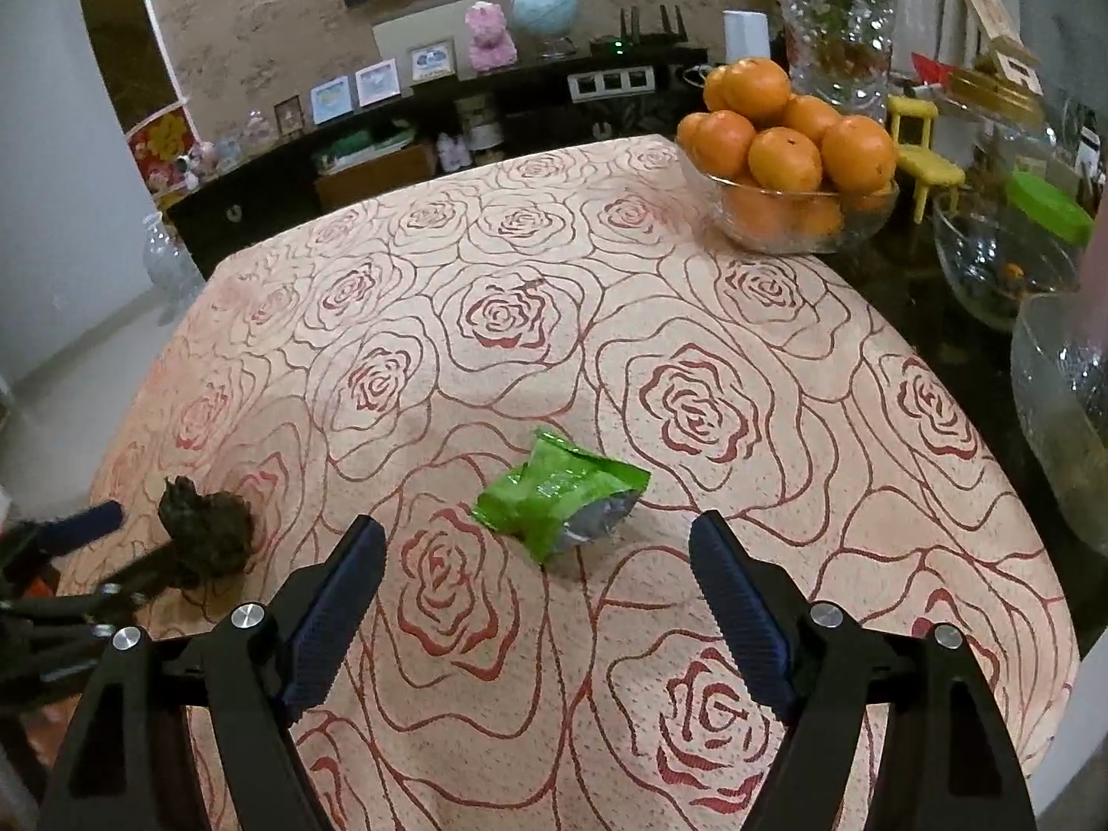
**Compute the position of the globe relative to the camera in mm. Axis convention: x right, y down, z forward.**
(15, -1083, 972)

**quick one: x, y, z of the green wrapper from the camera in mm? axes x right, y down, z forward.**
(11, 37, 183)

